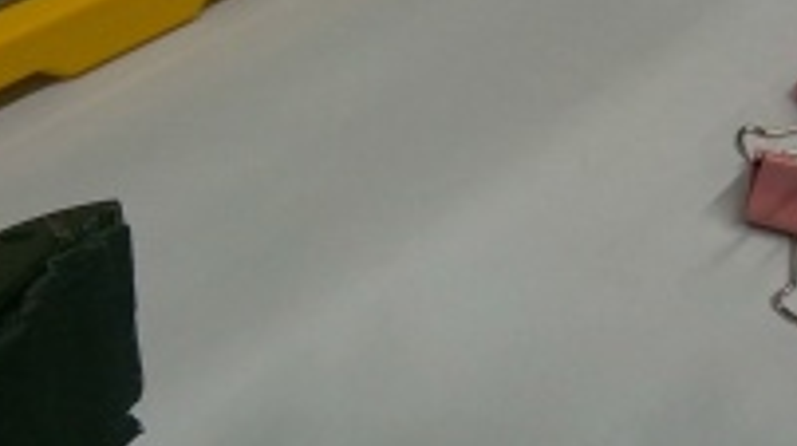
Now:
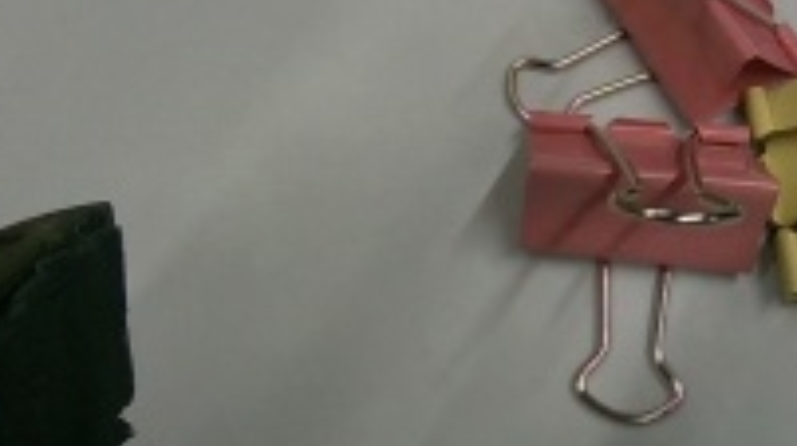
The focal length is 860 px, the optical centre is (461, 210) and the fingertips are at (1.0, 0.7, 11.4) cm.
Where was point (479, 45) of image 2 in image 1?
[718, 116]
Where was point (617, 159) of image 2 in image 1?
out of view
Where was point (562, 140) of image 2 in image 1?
[775, 160]
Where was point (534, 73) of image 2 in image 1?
[754, 136]
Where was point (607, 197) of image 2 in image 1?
out of view
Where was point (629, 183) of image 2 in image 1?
out of view
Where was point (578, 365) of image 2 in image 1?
[777, 291]
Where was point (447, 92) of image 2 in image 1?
[696, 137]
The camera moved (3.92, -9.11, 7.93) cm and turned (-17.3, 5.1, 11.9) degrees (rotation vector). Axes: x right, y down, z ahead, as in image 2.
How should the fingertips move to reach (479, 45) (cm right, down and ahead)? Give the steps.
Match in image 1: (718, 116)
Lens distortion: small
With the camera's turn undone = (718, 116) rotated by (17.3, -5.1, -11.9) degrees = (602, -206)
Parallax in y = -206 − 45 = -251 px
Pixels from centre = -206 − 210 = -416 px
Depth = (focal length × move down − pixels from centre × move ahead) / parallax = (860 × (-9.11) − (-416) × 7.93) / (-251) = (-7834.6 − (-3298.88)) / (-251) = -4535.72 / (-251) = 18.1 cm
Right of the camera = (x − centre x) × depth / focal length = (479 − 461) × 18.1 / 860 = 0.4 cm
Down from the camera = (y − centre y) × depth / focal length = (45 − 210) × 18.1 / 860 = -3.5 cm
Offset = (right, down, depth) − fingertips = (0.4, -3.5, 18.1) − (1.0, 0.7, 11.4) = (-0.6, -4.2, 6.7) cm
Is that point where the fingertips would close? no
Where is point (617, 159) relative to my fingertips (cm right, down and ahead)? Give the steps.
Match in image 1: out of view, so can't triangulate
Depth ≈ 14.3 cm
Right of the camera = (x − centre x) × depth / focal length = (617 − 461) × 14.3 / 860 = 2.6 cm
Down from the camera = (y − centre y) × depth / focal length = (159 − 210) × 14.3 / 860 = -0.8 cm
Offset = (right, down, depth) − fingertips = (2.6, -0.8, 14.3) − (1.0, 0.7, 11.4) = (1.6, -1.5, 2.9) cm
Is that point where the fingertips would close? no
